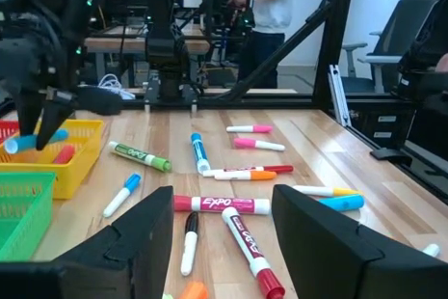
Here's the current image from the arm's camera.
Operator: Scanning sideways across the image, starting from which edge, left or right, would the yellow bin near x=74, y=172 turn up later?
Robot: Right.
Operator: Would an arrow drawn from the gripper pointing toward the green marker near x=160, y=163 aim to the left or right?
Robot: Left.
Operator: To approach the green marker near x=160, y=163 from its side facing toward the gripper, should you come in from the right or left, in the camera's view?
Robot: Right.
